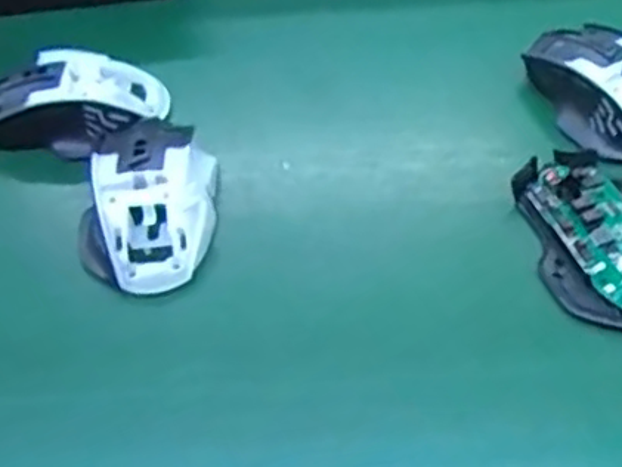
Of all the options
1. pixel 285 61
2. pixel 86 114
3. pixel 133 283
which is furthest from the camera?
pixel 285 61

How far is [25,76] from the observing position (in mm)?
527

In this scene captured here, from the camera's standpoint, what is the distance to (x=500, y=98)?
530 mm

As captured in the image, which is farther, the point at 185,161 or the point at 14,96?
the point at 14,96

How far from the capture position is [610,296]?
1.377 feet

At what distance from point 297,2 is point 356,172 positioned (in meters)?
0.156

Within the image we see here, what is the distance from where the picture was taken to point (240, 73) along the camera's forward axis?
0.565 m

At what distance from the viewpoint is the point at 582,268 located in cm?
43.0

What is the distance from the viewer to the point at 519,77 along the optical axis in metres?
0.530

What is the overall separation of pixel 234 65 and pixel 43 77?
0.123 meters

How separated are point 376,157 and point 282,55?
0.351ft

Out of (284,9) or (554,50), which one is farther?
(284,9)

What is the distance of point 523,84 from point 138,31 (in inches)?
10.86

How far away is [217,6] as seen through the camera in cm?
61.1

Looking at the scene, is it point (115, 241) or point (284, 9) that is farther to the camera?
point (284, 9)

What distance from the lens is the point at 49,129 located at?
0.510m

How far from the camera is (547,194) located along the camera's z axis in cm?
45.3

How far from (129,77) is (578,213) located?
294 mm

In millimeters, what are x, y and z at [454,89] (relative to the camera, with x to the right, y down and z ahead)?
(94, -94, 546)

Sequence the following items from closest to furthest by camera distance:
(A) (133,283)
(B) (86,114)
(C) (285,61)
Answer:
(A) (133,283) < (B) (86,114) < (C) (285,61)

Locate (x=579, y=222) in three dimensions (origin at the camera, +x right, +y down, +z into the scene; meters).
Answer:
(0.143, -0.006, 0.441)

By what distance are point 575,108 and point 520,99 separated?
0.037 m

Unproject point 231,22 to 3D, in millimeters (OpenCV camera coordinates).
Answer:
(-56, -148, 591)
